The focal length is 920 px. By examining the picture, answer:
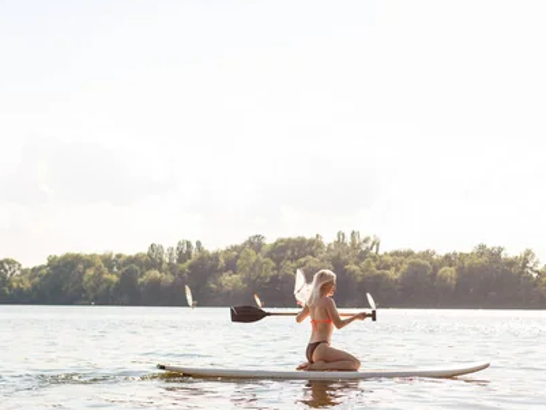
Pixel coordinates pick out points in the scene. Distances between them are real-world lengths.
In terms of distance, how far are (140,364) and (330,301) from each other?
886 centimetres

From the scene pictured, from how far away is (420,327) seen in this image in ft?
206

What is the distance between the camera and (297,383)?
18464mm

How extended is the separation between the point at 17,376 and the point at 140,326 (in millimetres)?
40352

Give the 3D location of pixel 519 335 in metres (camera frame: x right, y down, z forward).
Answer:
(13.19, 7.01, 48.69)

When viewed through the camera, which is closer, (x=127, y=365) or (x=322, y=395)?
(x=322, y=395)

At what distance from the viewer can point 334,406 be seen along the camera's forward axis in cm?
1506

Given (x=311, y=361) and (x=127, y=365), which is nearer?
(x=311, y=361)

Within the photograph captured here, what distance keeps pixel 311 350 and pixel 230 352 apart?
13.6m

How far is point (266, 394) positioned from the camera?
54.8 feet

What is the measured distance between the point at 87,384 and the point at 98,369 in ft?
13.6

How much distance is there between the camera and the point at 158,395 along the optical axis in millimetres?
16659

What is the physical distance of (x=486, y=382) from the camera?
63.8 feet

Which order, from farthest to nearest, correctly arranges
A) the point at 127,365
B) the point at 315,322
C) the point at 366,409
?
the point at 127,365 > the point at 315,322 > the point at 366,409

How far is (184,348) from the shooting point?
3448cm

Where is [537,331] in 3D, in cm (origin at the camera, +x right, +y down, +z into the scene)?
(1634, 785, 5626)

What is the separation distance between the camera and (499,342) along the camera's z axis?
132 ft

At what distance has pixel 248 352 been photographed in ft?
103

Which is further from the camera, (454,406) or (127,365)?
(127,365)

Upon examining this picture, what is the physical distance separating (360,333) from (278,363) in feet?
87.5

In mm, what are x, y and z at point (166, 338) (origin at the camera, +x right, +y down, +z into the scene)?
(-4943, 6226, 42999)

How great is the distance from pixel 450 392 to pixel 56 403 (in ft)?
23.4

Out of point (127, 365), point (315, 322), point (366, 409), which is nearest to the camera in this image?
point (366, 409)
